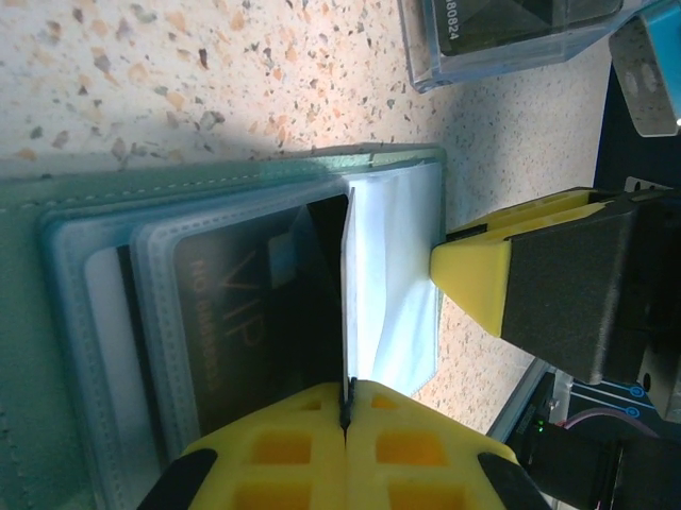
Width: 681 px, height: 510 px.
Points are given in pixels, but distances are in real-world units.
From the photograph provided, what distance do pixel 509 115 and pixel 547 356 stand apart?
148 mm

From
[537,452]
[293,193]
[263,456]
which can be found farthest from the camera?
[537,452]

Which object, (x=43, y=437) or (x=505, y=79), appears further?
(x=505, y=79)

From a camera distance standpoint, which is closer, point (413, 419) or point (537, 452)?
point (413, 419)

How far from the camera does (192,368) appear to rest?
0.088 metres

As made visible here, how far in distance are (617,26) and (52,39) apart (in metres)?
0.145

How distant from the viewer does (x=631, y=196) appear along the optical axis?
140 millimetres

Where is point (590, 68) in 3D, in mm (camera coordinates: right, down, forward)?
(238, -177, 390)

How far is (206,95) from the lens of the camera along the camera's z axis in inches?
3.36

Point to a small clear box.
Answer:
(500, 43)

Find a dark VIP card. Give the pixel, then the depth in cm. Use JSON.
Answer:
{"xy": [239, 319], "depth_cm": 9.8}

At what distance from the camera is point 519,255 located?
138mm

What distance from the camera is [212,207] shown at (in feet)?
0.285

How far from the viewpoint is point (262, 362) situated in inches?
4.12

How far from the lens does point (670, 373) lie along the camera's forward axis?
0.125 metres

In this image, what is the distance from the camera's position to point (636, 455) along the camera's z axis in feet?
1.094

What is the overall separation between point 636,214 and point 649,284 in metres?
0.024

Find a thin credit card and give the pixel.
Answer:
(346, 308)

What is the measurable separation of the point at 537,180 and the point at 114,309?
0.998 feet

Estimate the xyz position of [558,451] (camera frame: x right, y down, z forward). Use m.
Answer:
(0.195, 0.176, 0.366)
